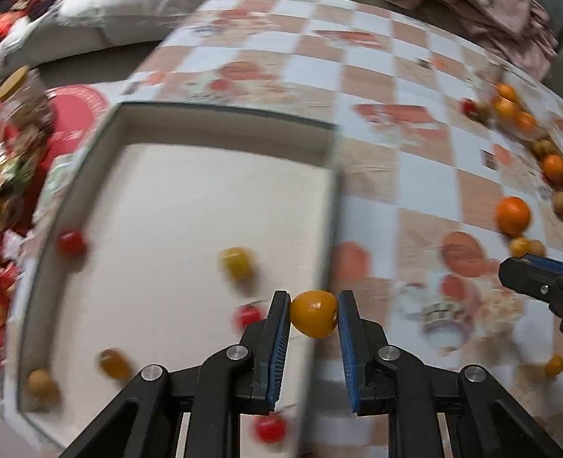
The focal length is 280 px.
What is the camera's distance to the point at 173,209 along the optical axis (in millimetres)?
211

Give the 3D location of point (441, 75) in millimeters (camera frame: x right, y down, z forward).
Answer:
(220, -219, 308)

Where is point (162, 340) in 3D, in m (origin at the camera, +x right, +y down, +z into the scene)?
(-0.083, 0.075, 0.170)

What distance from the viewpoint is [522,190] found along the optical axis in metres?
0.23

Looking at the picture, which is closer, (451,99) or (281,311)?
(281,311)

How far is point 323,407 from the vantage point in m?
0.16

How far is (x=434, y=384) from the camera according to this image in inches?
2.35

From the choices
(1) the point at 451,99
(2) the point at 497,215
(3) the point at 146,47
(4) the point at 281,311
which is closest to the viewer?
(4) the point at 281,311

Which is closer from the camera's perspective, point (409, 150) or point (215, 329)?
point (215, 329)

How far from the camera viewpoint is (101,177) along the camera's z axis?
221 mm

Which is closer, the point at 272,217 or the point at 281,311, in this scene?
the point at 281,311

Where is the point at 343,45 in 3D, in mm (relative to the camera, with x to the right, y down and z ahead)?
(78, -250, 318)

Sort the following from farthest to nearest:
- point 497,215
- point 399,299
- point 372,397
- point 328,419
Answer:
point 497,215, point 399,299, point 328,419, point 372,397

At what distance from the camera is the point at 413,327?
181 mm

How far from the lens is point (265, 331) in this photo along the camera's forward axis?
86mm

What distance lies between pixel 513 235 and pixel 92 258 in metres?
0.38

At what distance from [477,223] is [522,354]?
0.444 feet

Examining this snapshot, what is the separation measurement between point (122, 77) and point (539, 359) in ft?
5.34

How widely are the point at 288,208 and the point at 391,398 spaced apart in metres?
0.17

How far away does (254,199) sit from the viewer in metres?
0.22

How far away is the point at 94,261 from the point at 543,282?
0.30m

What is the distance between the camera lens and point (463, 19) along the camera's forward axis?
21.96 inches

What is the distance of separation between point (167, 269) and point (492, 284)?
0.875ft
